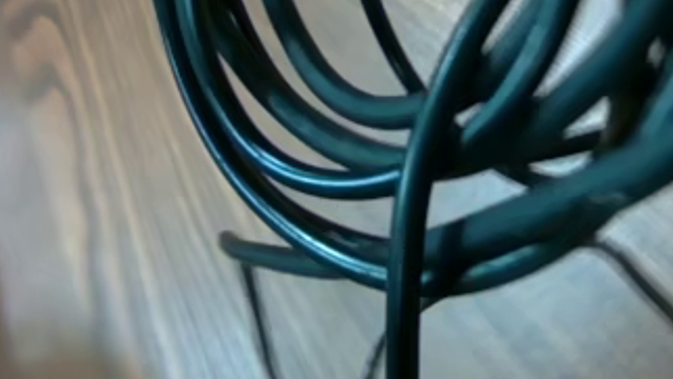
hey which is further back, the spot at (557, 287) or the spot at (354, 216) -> spot at (354, 216)
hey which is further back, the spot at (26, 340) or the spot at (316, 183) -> spot at (26, 340)
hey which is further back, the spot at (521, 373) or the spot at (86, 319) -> spot at (86, 319)
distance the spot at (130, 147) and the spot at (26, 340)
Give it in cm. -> 13.9
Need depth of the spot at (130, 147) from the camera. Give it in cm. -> 47.8
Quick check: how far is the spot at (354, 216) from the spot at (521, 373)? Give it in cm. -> 11.5
